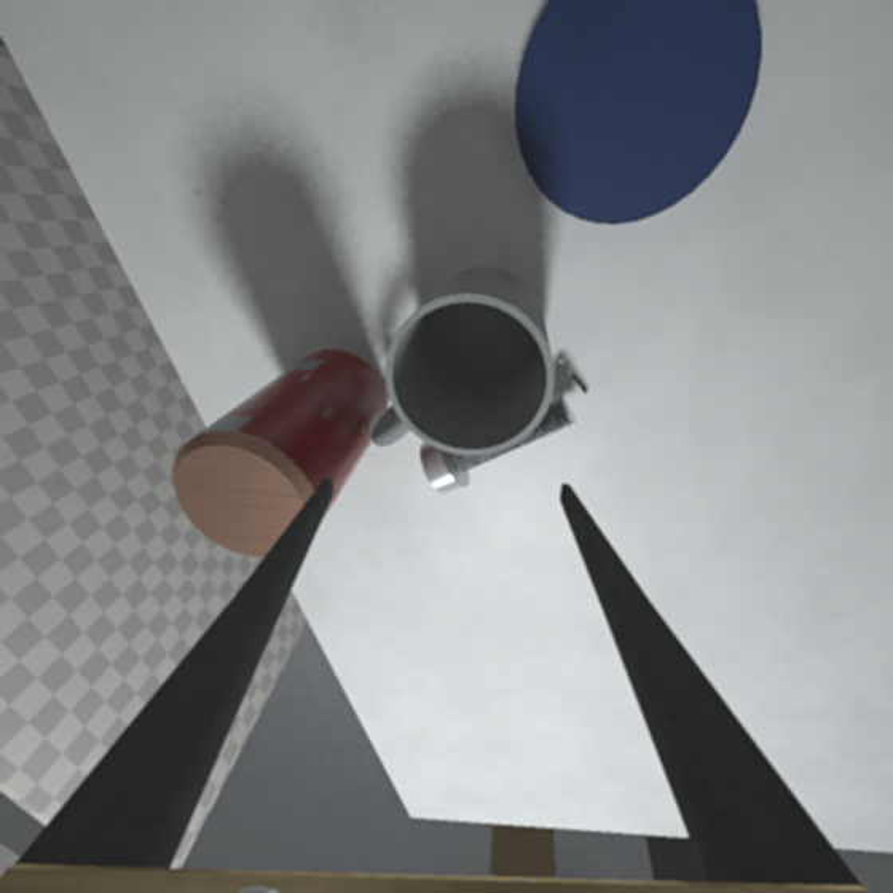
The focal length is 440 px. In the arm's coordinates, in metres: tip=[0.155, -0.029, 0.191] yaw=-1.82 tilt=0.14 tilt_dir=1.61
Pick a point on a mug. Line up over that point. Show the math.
Mug: at (469, 365)
Spot straight below the gripper: (481, 354)
Error right in the image ≈ -0.007 m
Error up in the image ≈ -0.007 m
Image right, in the arm's axes = (cos(yaw), sin(yaw)) = (cos(-1.82), sin(-1.82)) = (-0.247, -0.969)
Image up, in the arm's axes = (-sin(yaw), cos(yaw)) = (0.969, -0.247)
Move = error right · image right + error up · image up = -0.007 · (-0.247, -0.969) + (-0.007) · (0.969, -0.247) = (-0.005, 0.009) m
Target = tip + move = (0.155, -0.029) + (-0.005, 0.009) = (0.150, -0.020) m
Length of the move = √((-0.005)² + 0.009²) = 0.010 m
Lined up before moving (within 0.02 m)? 0.010 < 0.02, so yes
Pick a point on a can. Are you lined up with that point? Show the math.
Can: at (279, 450)
Spot straight below the gripper: (481, 354)
Error right in the image ≈ -0.072 m
Error up in the image ≈ -0.010 m
Image right, in the arm's axes = (cos(yaw), sin(yaw)) = (cos(-1.82), sin(-1.82)) = (-0.247, -0.969)
Image up, in the arm's axes = (-sin(yaw), cos(yaw)) = (0.969, -0.247)
Move = error right · image right + error up · image up = -0.072 · (-0.247, -0.969) + (-0.010) · (0.969, -0.247) = (0.008, 0.072) m
Target = tip + move = (0.155, -0.029) + (0.008, 0.072) = (0.163, 0.043) m
Length of the move = √(0.008² + 0.072²) = 0.072 m
Lined up (within 0.02 m)? 0.072 ≥ 0.02, so no
